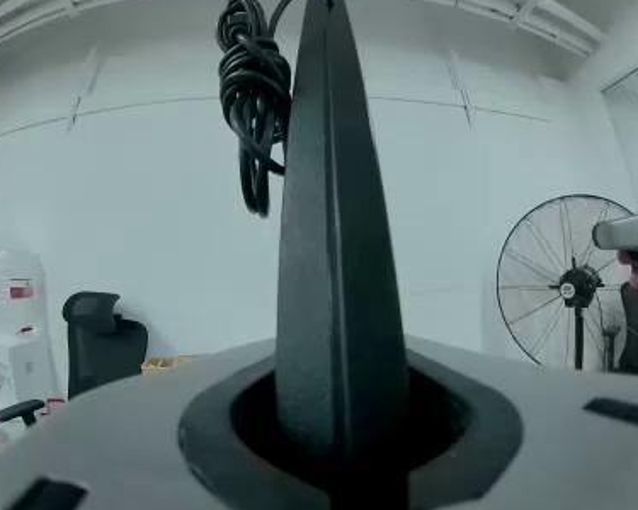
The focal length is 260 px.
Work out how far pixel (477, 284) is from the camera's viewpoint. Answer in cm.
52.9 centimetres.
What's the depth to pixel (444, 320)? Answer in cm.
54.1 centimetres.
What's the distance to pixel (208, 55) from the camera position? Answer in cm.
44.1 centimetres.
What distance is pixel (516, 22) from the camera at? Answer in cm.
33.7 centimetres.
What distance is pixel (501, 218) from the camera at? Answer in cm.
48.7 centimetres.
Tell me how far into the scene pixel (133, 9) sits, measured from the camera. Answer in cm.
41.4 centimetres.
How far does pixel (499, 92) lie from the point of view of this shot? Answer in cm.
41.0 centimetres.
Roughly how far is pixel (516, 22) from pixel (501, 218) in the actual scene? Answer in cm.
48.1 centimetres.
